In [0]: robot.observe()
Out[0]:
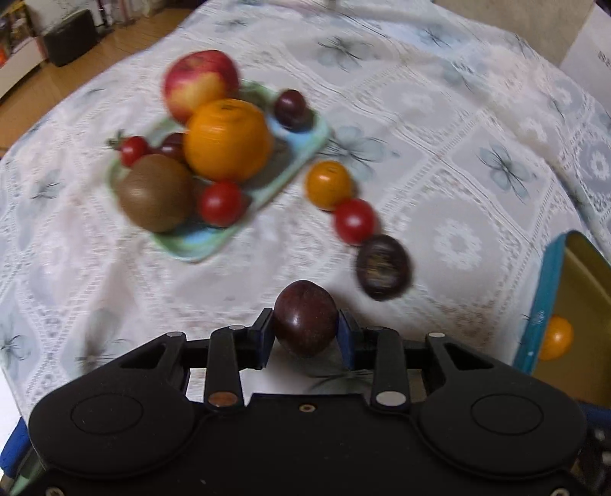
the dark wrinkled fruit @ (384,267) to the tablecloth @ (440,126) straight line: 19 cm
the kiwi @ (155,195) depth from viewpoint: 17 cm
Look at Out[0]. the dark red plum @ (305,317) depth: 13 cm
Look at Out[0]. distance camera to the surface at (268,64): 29 cm
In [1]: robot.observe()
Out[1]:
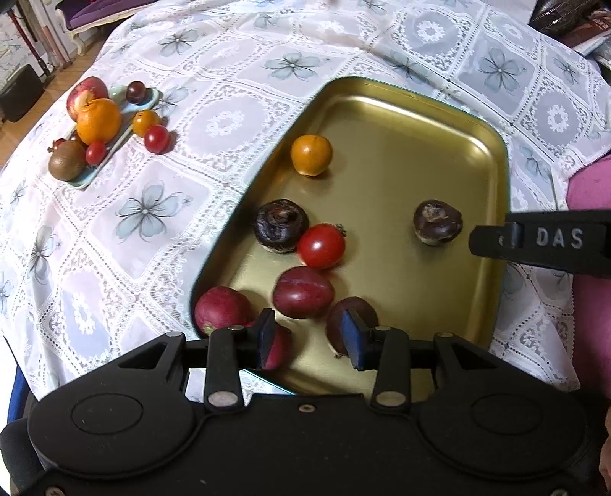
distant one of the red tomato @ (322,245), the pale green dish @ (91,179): the pale green dish
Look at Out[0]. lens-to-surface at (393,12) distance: 37 cm
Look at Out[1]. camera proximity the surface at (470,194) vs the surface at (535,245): the surface at (535,245)
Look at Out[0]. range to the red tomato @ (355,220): 19 cm
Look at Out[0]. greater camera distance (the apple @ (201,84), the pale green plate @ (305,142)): the pale green plate
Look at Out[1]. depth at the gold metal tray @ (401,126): 28 cm
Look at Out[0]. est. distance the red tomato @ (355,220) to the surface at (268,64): 24 cm
